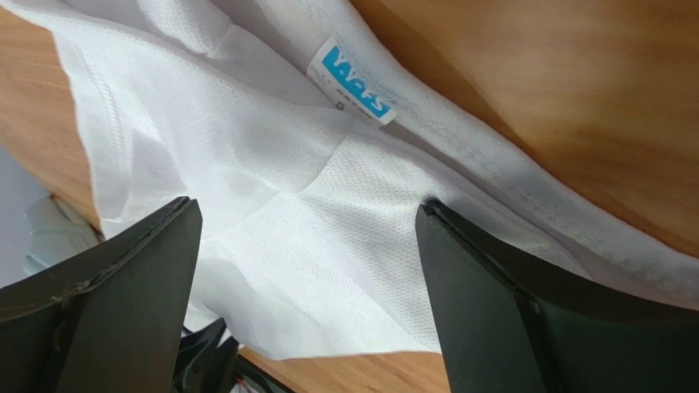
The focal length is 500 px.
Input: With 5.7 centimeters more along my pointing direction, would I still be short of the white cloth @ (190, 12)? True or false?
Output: false
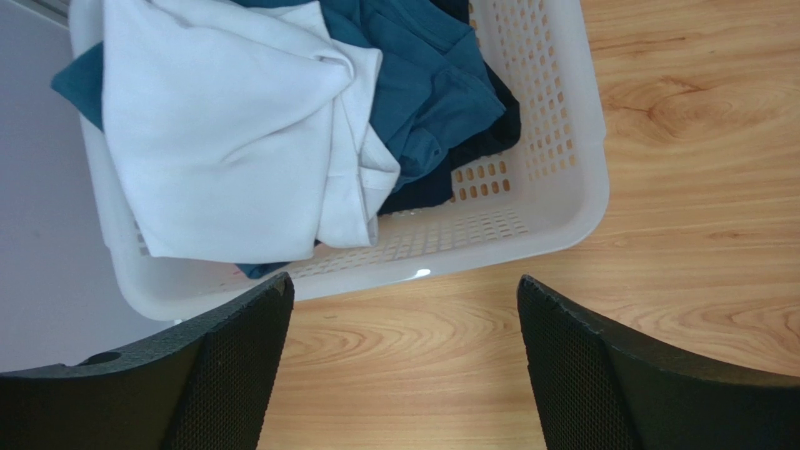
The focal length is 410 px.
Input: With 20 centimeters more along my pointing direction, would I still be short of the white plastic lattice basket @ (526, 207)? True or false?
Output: false
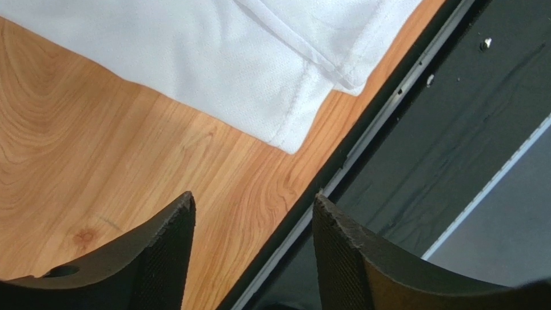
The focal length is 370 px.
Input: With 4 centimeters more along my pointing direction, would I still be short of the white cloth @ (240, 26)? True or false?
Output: true
